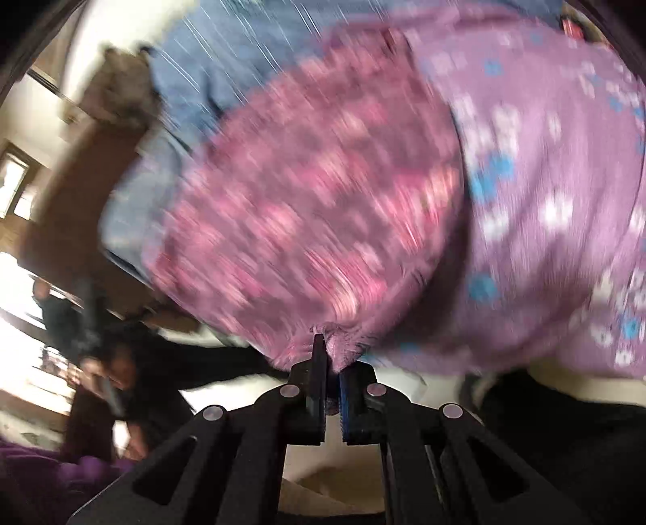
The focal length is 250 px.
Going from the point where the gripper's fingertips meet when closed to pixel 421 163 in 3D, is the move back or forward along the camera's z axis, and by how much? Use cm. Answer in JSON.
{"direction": "forward", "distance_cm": 3.9}

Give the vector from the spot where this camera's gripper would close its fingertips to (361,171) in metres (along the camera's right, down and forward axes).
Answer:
(0.028, -0.126, 0.069)

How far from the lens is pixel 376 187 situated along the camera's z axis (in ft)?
0.614

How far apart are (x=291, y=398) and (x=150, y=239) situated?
1.966 feet

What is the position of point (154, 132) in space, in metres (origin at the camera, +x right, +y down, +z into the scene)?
(-0.684, -0.567, 0.675)

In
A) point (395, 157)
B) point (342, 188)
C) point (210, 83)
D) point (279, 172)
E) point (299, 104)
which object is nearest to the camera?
point (395, 157)

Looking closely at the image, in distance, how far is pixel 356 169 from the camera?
7.94 inches

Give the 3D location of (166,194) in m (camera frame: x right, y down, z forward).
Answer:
(-0.424, -0.214, 0.524)

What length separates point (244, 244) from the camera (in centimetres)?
26.9

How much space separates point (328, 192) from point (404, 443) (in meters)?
0.201

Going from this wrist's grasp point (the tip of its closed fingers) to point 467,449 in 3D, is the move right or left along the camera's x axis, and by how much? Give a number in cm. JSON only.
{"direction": "right", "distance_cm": 3.6}

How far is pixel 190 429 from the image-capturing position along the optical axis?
0.178ft

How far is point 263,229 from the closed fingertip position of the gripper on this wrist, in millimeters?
166

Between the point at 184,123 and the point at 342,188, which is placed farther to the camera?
the point at 184,123

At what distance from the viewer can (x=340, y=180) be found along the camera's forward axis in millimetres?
209

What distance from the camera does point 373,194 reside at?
0.187 meters

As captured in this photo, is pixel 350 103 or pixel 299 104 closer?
pixel 350 103

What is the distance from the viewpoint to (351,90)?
25.3 cm

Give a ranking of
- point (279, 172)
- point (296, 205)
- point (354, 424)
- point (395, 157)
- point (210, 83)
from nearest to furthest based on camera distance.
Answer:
1. point (354, 424)
2. point (395, 157)
3. point (296, 205)
4. point (279, 172)
5. point (210, 83)

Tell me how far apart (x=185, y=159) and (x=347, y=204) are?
0.630 metres

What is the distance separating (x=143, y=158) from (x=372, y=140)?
87.5cm

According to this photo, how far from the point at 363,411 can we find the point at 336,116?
28.4 centimetres

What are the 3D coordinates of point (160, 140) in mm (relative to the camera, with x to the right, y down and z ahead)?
(-595, -484, 636)

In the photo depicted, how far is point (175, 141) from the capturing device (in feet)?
1.959

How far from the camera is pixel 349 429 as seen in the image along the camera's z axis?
65 mm

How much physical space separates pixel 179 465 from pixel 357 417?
0.056m
